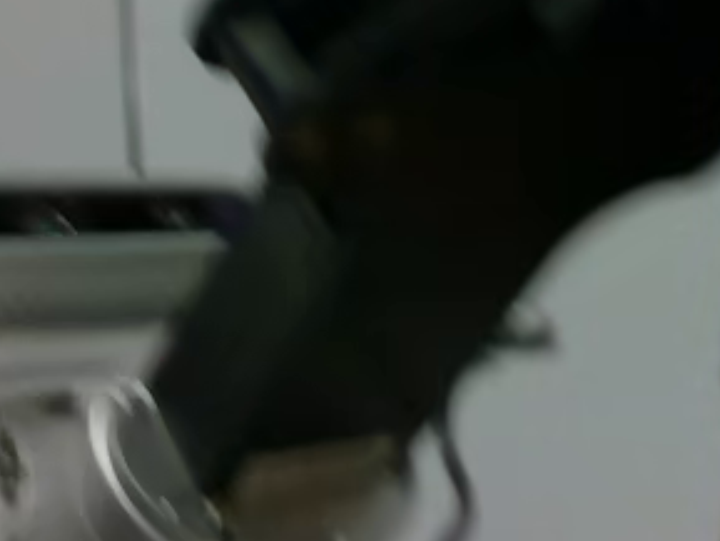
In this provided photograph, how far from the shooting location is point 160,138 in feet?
2.377

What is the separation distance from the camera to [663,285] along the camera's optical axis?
2.559ft

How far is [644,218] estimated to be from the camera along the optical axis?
780 mm

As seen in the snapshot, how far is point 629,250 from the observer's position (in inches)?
30.63

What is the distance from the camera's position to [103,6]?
0.719 metres

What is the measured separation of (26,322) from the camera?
14.57 inches

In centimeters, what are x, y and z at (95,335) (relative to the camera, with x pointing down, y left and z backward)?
(1.6, 6.4, -38.1)

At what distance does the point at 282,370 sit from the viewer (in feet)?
0.847

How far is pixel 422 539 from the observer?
0.747 m

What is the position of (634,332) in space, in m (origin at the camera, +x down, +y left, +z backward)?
(0.033, -0.142, -0.776)

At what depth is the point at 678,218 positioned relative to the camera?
0.784 m

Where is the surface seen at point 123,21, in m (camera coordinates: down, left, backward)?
(-0.117, 0.110, -0.722)
